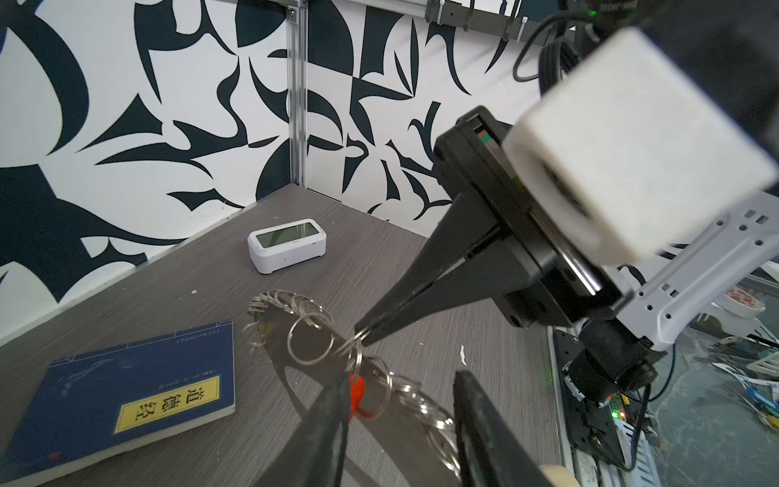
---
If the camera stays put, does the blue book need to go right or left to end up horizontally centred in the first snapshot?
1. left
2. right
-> 2
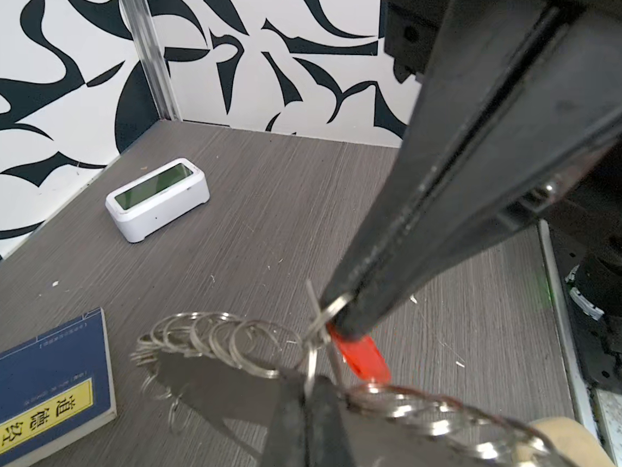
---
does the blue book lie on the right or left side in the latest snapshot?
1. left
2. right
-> 1
